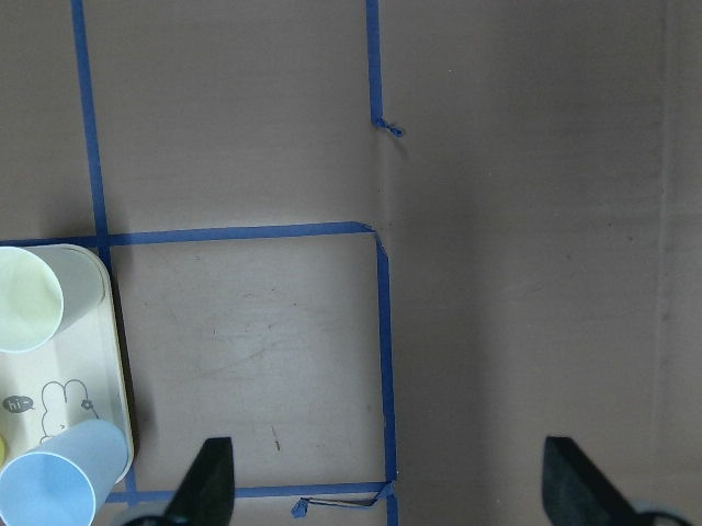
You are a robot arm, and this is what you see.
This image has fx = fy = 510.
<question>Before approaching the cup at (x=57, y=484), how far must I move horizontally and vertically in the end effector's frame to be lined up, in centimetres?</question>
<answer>The in-plane displacement from the gripper axis to the cup at (x=57, y=484) amounts to 27.0 cm left and 16.2 cm down.</answer>
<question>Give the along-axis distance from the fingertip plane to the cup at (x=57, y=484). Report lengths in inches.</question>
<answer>The axial distance from the jaws to the cup at (x=57, y=484) is 10.1 in.</answer>
